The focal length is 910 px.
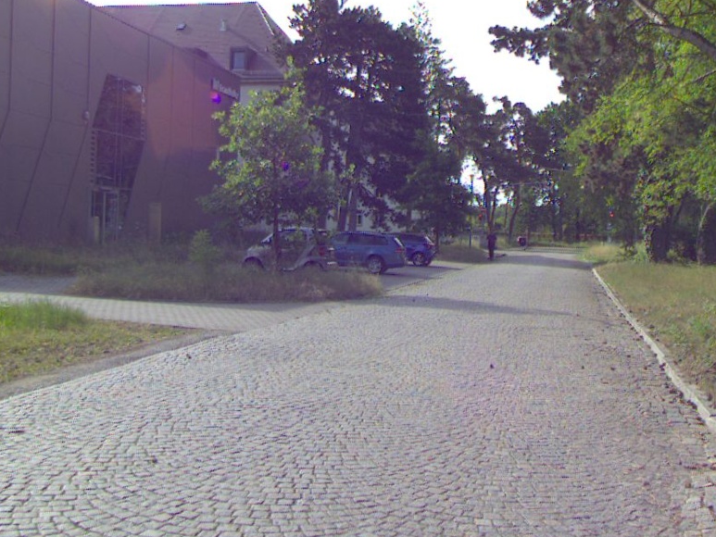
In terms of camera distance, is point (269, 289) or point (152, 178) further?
point (152, 178)

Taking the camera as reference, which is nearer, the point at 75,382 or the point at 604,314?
the point at 75,382

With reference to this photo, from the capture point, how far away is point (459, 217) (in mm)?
54812

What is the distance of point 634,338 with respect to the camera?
522 inches

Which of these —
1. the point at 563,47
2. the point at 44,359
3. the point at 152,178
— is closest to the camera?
the point at 44,359

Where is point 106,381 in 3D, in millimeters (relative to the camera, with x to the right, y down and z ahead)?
(-2251, 970, 8218)

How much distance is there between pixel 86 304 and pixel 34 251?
9.41 metres

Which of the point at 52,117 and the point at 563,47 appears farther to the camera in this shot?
the point at 52,117

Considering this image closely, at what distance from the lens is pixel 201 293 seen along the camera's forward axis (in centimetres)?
1829

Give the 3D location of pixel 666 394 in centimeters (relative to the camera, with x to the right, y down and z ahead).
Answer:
(285, 112, 848)

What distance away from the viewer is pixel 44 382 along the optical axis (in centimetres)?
806

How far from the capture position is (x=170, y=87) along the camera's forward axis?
46702 millimetres

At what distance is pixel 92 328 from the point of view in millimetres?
12318

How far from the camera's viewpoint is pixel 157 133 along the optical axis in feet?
148

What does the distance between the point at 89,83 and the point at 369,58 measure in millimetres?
28950

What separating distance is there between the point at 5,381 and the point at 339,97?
56.8m

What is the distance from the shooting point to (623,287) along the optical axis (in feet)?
70.8

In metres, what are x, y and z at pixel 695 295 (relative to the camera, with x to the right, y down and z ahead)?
(6.52, 0.50, 17.64)

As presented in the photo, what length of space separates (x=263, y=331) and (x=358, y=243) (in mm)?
21404

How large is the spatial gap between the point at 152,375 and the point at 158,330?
3681mm

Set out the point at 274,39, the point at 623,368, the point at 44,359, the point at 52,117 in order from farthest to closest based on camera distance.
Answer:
the point at 274,39 > the point at 52,117 > the point at 623,368 > the point at 44,359

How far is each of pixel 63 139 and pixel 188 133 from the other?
12.5 metres

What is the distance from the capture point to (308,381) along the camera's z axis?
28.0 feet
